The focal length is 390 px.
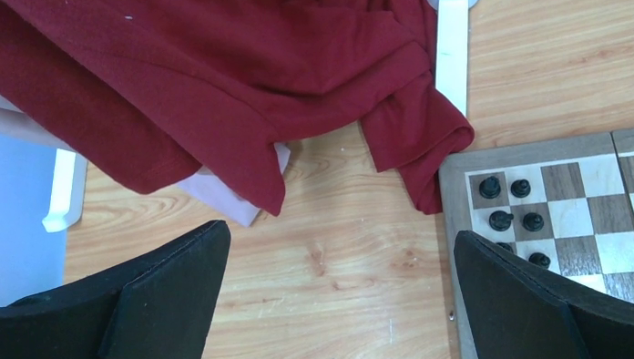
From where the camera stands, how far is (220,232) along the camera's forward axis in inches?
5.60

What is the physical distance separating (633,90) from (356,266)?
303 mm

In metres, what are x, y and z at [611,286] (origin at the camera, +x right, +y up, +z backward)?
(0.228, -0.083, -0.286)

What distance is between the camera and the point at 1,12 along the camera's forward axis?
0.162 metres

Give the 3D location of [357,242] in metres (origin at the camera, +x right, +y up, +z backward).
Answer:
(0.040, -0.063, -0.387)

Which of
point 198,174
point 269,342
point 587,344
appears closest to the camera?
point 587,344

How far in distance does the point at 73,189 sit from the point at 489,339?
0.518m

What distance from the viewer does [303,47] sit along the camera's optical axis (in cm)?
36.9

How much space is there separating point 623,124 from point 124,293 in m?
0.411

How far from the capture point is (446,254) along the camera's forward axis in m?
0.357

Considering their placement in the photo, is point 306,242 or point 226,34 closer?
point 226,34

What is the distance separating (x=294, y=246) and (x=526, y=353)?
32.9 centimetres

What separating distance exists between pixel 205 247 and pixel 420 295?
0.277 m

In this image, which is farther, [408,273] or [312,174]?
[312,174]

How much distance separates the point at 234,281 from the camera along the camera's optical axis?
0.418 meters

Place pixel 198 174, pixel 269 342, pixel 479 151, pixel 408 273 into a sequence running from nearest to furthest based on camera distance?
pixel 479 151 < pixel 408 273 < pixel 269 342 < pixel 198 174

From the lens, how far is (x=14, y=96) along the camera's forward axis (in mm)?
185

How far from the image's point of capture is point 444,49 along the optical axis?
0.380 m

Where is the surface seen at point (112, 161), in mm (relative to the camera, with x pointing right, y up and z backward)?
(-125, 11, -248)

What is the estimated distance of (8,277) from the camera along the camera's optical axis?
1.517ft

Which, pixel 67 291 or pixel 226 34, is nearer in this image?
pixel 67 291

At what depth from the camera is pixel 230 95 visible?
24.3cm

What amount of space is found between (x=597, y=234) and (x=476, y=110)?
0.505 feet
